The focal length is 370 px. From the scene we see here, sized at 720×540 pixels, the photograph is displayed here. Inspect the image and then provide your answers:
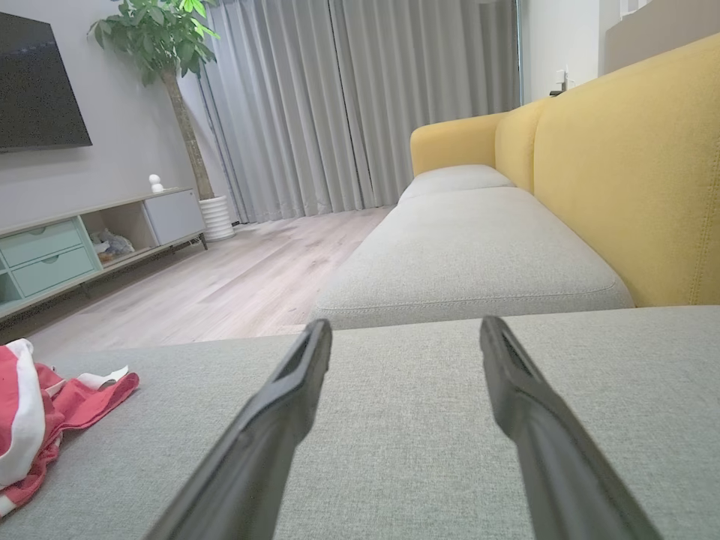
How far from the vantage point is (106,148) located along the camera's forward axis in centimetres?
276.4

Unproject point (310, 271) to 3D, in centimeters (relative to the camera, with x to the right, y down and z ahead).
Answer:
(-26.2, 0.9, 205.6)

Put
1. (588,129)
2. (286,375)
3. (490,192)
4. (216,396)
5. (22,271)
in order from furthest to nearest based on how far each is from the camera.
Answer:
(22,271)
(490,192)
(588,129)
(216,396)
(286,375)

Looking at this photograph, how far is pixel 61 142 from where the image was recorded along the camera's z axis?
2.389 meters

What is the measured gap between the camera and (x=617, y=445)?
0.211 m

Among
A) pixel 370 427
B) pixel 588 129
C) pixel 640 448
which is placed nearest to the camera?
pixel 640 448

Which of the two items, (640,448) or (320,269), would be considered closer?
(640,448)

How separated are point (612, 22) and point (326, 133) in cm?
262.0

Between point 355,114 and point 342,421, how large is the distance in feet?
11.801

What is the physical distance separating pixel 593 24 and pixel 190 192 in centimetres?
269.6

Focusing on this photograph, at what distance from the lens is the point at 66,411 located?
14.62 inches

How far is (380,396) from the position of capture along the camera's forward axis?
306 millimetres

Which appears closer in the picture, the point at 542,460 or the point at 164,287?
the point at 542,460

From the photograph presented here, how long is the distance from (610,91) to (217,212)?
3.100m

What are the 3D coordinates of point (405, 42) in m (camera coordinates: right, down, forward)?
(0.393, -1.938, 3.256)

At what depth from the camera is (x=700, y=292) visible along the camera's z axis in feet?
1.540

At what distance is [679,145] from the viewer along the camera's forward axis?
18.79 inches

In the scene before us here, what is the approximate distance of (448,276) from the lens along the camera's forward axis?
25.06 inches

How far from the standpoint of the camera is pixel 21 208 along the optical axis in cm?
220.7

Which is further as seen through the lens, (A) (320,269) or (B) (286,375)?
(A) (320,269)

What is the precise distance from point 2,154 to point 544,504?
2.930m

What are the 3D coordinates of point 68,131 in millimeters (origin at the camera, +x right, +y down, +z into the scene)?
(-1750, -830, 2431)

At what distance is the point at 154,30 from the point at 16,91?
3.502 ft
